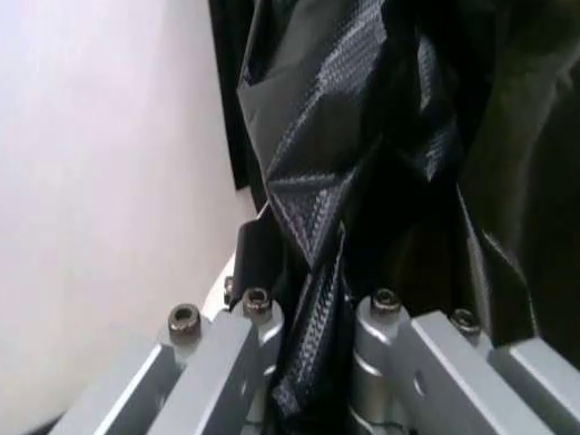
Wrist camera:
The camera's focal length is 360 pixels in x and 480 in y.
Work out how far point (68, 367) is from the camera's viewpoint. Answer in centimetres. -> 42.9
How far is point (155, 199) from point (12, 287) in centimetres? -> 16.5
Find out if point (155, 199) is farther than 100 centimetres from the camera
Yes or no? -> No
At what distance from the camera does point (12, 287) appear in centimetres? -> 37.0
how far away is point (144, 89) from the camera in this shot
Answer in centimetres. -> 37.3
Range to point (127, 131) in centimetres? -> 37.8
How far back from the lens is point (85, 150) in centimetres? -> 36.4
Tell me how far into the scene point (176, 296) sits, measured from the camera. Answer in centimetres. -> 46.9
